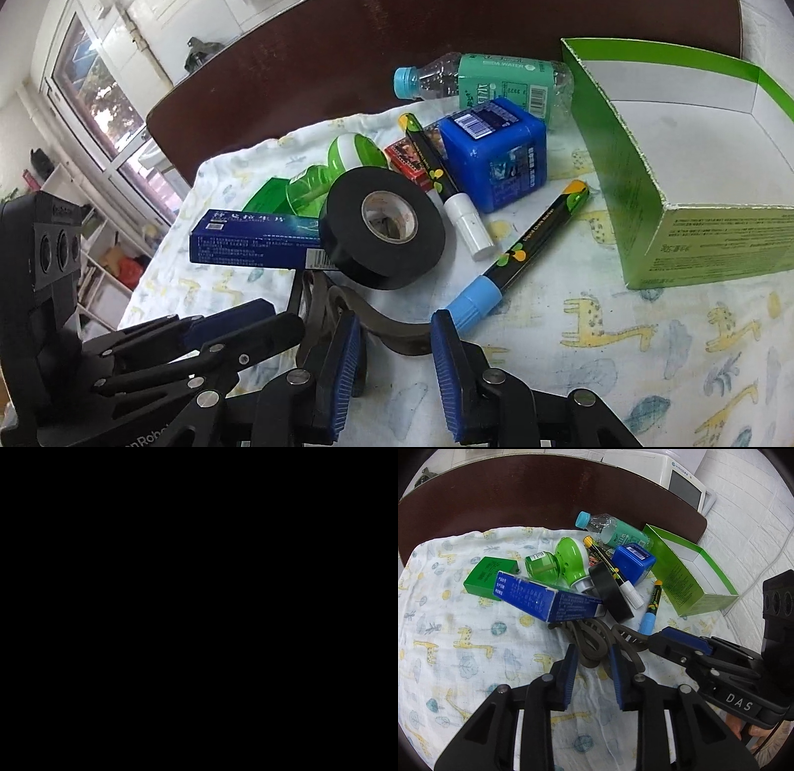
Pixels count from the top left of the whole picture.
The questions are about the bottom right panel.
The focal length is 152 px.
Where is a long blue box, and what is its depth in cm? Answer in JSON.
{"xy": [546, 602], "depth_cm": 7.2}
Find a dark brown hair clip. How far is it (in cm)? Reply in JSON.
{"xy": [593, 645], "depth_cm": 13.5}
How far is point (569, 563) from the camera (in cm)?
16.6
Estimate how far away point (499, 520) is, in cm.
18.4
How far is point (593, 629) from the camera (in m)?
0.135
